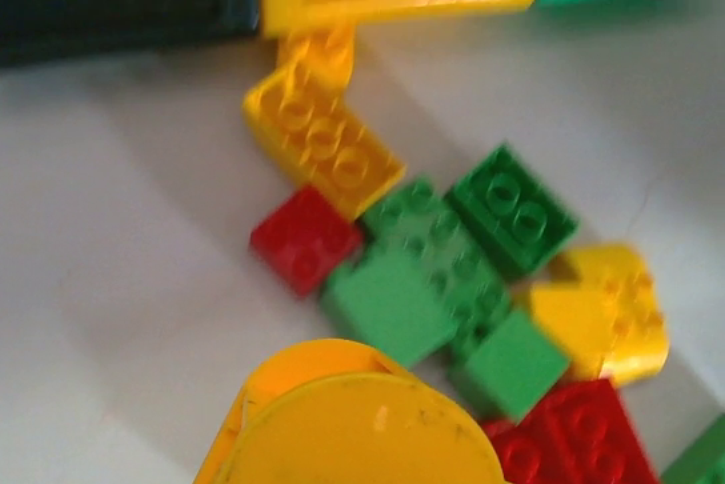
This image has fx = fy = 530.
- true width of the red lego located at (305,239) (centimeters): 3
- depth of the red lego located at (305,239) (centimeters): 20
